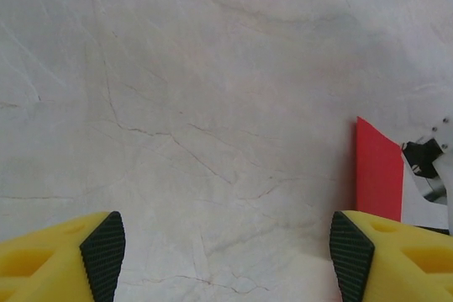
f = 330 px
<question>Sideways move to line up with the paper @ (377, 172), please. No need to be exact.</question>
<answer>right by 0.15 m</answer>
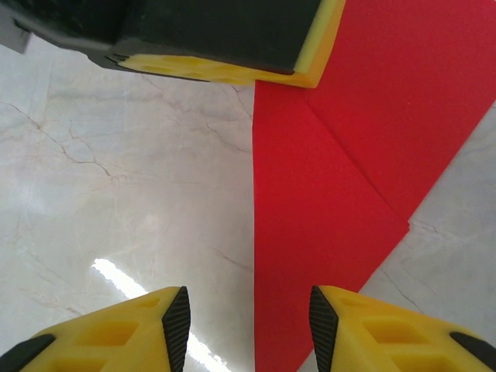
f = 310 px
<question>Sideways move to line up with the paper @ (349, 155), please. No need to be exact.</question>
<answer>right by 0.04 m</answer>
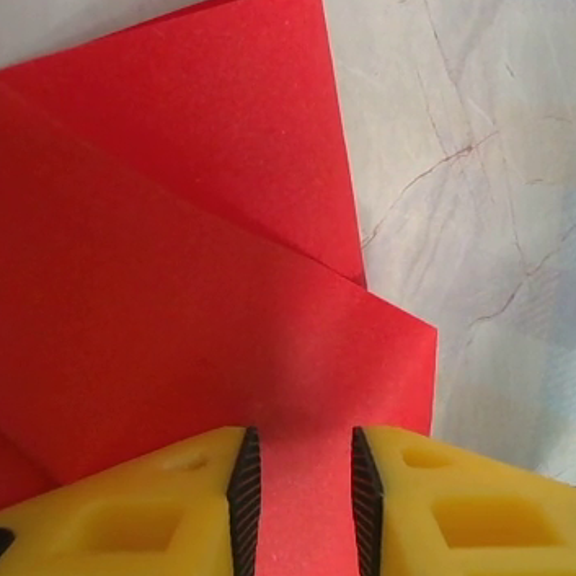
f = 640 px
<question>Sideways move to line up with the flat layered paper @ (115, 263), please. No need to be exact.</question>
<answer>left by 0.02 m</answer>
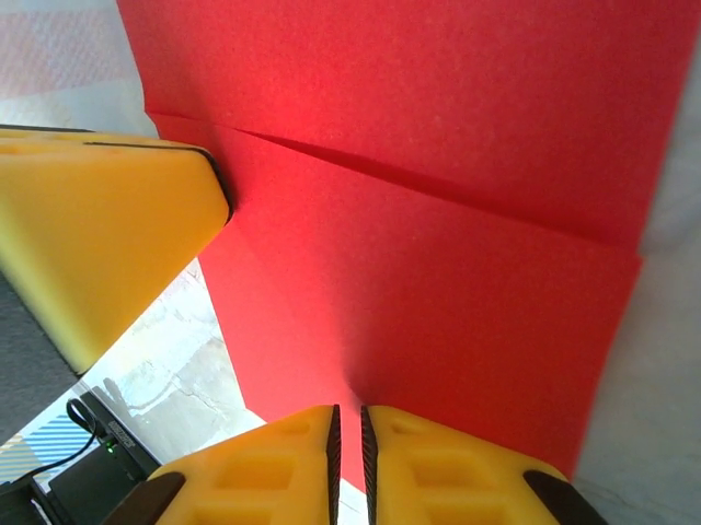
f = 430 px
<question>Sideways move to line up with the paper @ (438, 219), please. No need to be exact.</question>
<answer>right by 0.01 m</answer>
